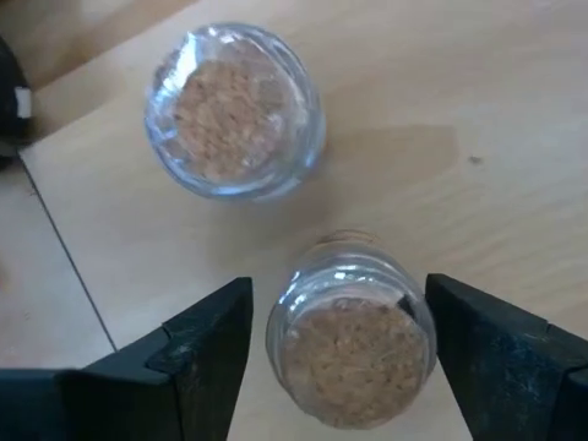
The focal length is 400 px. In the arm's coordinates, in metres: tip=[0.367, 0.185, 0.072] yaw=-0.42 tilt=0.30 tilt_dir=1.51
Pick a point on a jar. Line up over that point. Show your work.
Jar: at (349, 326)
Spot straight below the gripper: (335, 292)
Error right in the picture: about 0.004 m
Error up in the picture: about 0.001 m
Picture right, in the arm's axes = (cos(yaw), sin(yaw)) = (cos(-0.42), sin(-0.42)) = (0.913, -0.408)
Picture up, in the arm's axes = (-sin(yaw), cos(yaw)) = (0.408, 0.913)
Move = error right * picture right + error up * picture up = 0.004 * (0.913, -0.408) + 0.001 * (0.408, 0.913) = (0.004, -0.001) m
New position = tip + move = (0.367, 0.185) + (0.004, -0.001) = (0.371, 0.184) m
Distance to move = sqrt(0.004^2 + (-0.001)^2) = 0.004 m
Already lined up (within 0.02 m)? 0.004 < 0.02, so yes
